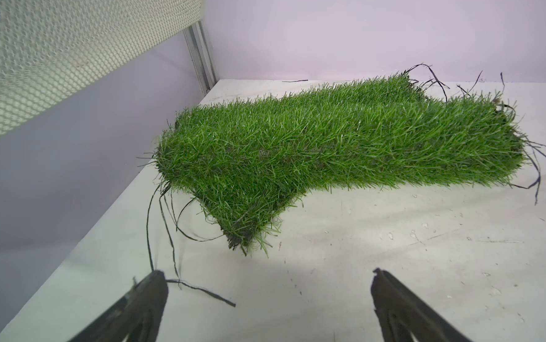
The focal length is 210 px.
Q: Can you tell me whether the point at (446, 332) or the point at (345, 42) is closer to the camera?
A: The point at (446, 332).
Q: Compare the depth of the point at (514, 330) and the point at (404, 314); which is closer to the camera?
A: The point at (404, 314).
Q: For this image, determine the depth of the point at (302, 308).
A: About 15.5 cm.
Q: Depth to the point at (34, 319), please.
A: About 17.1 cm.
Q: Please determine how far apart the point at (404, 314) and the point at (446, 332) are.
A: About 1.5 cm.
